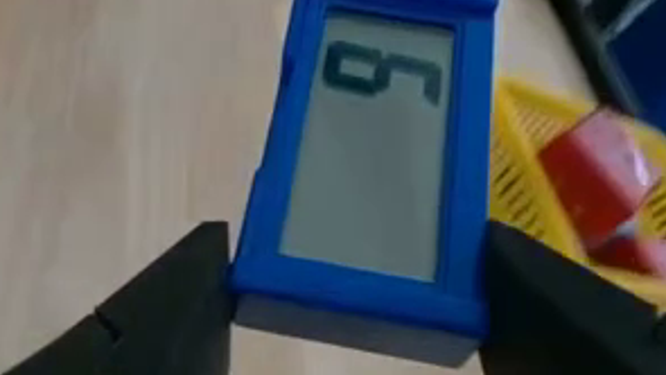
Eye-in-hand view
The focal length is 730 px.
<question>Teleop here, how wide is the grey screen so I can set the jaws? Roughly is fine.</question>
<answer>I'd put it at 2 centimetres.</answer>
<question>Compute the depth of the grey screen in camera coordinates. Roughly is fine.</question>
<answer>The grey screen sits about 11 centimetres away.</answer>
